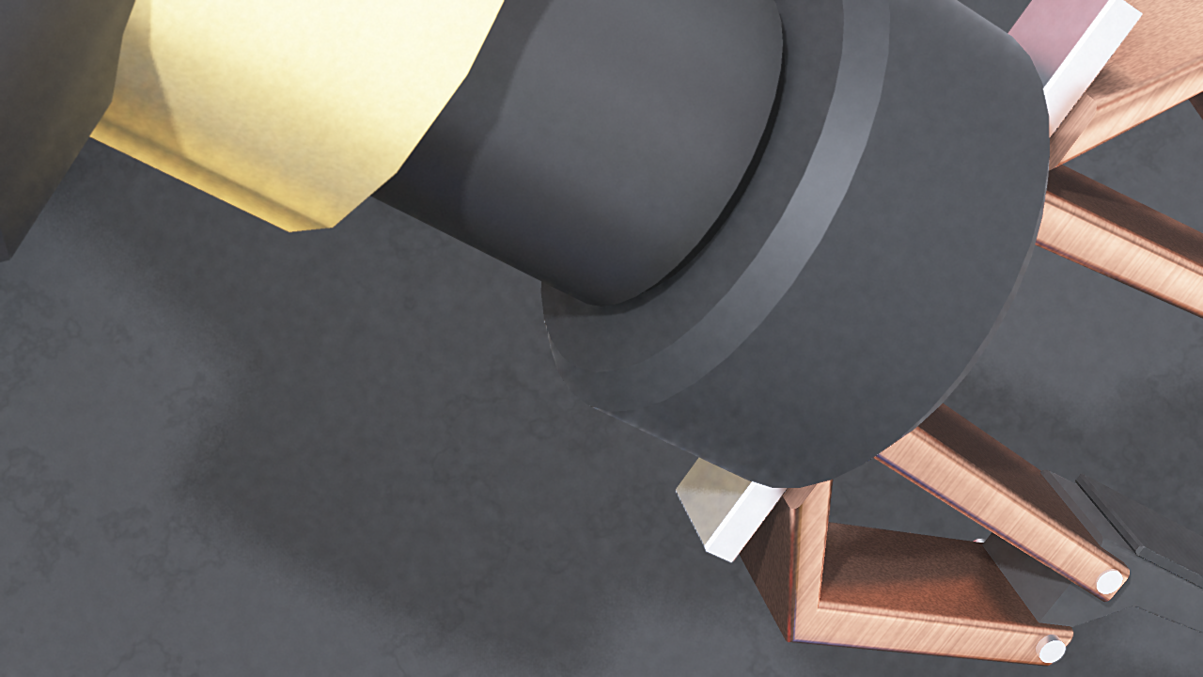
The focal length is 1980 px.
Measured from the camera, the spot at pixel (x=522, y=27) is 0.237 m away.
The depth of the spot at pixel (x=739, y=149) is 0.253 m.
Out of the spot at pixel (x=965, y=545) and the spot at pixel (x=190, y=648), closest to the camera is the spot at pixel (x=965, y=545).
